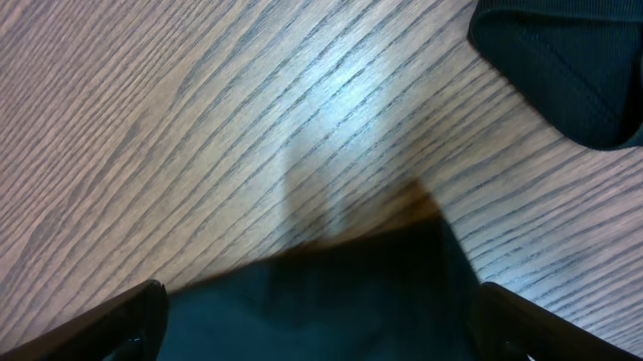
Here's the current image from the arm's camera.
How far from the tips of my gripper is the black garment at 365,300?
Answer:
The black garment at 365,300 is 0.086 m away.
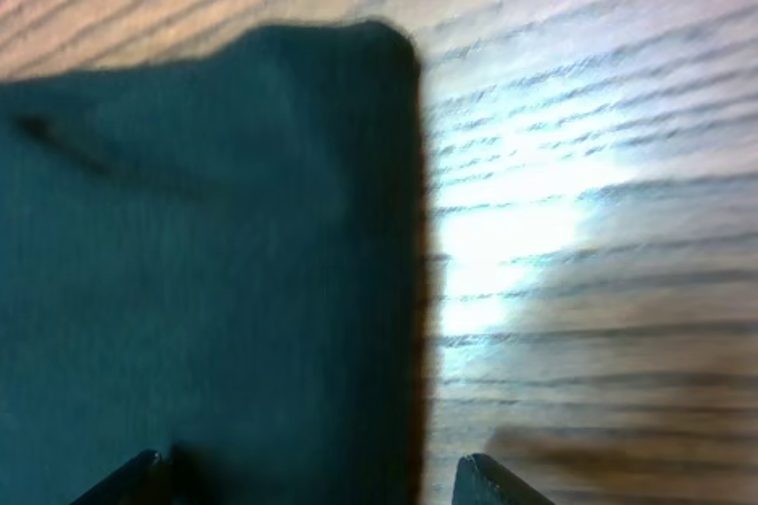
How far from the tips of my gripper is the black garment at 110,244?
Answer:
The black garment at 110,244 is 0.085 m away.
